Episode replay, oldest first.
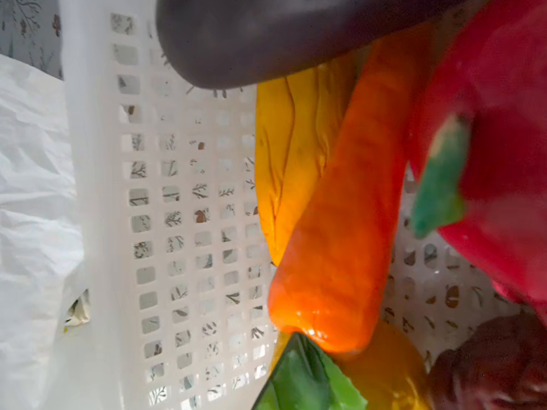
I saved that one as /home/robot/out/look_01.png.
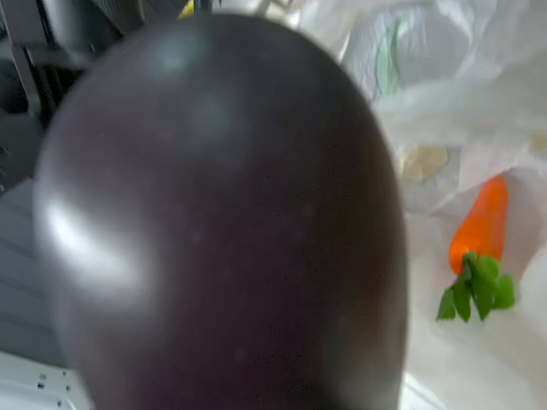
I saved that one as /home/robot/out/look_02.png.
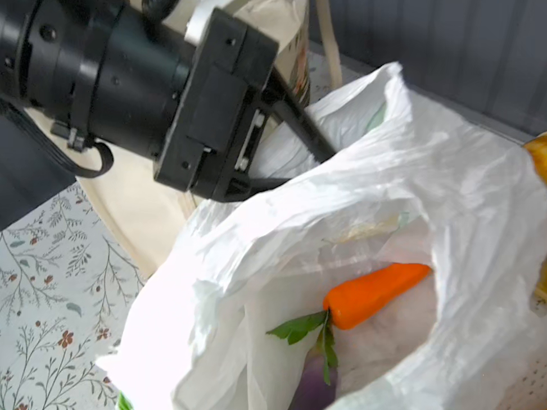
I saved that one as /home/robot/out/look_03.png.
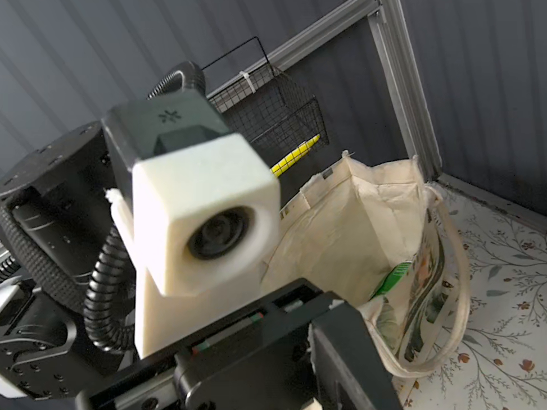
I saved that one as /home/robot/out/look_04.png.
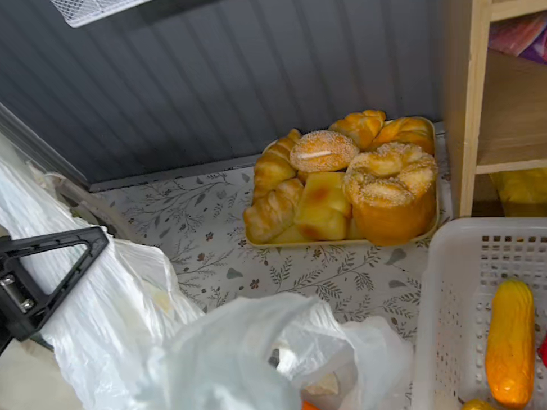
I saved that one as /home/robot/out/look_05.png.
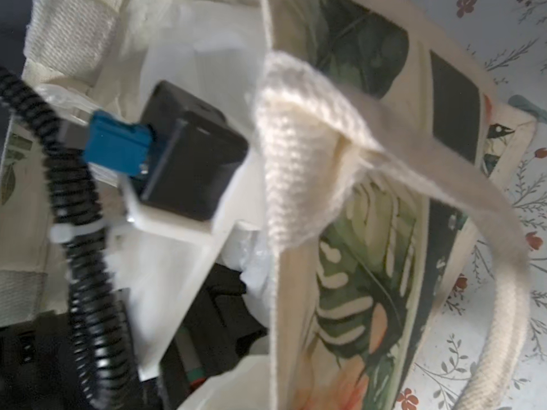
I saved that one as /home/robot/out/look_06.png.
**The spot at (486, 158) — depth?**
Its depth is about 26.5 centimetres.

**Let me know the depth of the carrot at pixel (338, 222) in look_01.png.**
I'd estimate 12.7 centimetres.

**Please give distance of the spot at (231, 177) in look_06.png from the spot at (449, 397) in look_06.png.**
Straight line: 24.0 centimetres.

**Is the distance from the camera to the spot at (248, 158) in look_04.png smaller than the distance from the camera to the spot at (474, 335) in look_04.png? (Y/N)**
Y

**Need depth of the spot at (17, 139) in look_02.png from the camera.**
22.5 centimetres.

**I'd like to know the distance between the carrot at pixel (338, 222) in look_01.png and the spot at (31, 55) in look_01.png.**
approx 40.3 centimetres

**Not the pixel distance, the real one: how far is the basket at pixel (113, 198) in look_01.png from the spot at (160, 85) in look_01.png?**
Just about 4.8 centimetres.

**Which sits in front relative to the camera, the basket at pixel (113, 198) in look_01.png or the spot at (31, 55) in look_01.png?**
That's the basket at pixel (113, 198) in look_01.png.

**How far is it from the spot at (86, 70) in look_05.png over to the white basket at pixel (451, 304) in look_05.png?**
Close to 68.1 centimetres.

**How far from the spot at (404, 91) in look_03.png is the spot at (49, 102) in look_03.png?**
roughly 14.7 centimetres

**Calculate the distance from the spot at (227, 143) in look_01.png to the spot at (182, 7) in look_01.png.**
Approximately 6.3 centimetres.

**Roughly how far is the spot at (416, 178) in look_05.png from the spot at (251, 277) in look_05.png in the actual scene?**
Around 28.8 centimetres, point to point.

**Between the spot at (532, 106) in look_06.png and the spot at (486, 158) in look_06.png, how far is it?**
4.3 centimetres or so.

